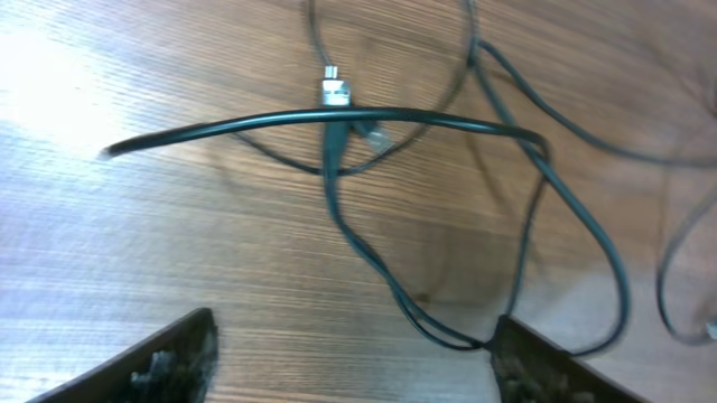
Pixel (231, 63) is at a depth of 20.1 cm.
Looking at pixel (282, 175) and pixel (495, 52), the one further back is pixel (495, 52).
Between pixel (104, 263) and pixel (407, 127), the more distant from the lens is pixel (407, 127).
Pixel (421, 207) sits 23.7 cm from the camera.
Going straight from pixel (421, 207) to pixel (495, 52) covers 11.7 cm.
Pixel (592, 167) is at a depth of 27.2 cm.
